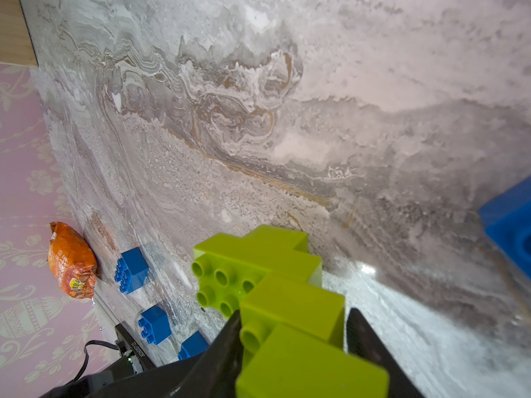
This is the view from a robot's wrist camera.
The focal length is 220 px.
As viewed by the camera, the gripper fingers sit, relative to the blue brick at (194, 346), on the right.
direction to move the blue brick at (194, 346) to reach the lime-green lego at (284, 300), left or right: right
Pushing the blue brick at (194, 346) to the lime-green lego at (284, 300) moves it, in depth from the camera, closer
